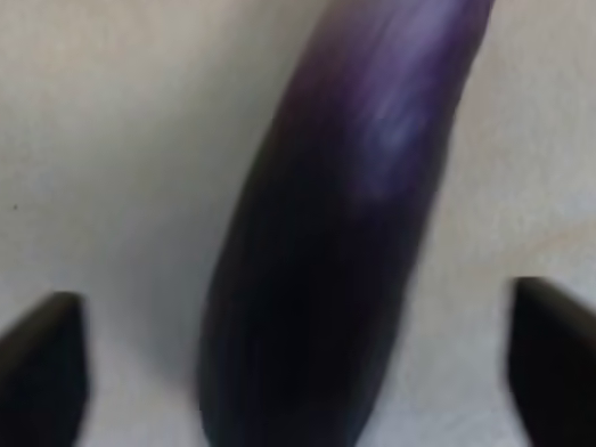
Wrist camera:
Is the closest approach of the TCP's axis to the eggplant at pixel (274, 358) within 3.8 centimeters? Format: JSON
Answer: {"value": true}
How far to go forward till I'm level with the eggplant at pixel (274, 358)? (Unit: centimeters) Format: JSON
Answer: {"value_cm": 2.0}
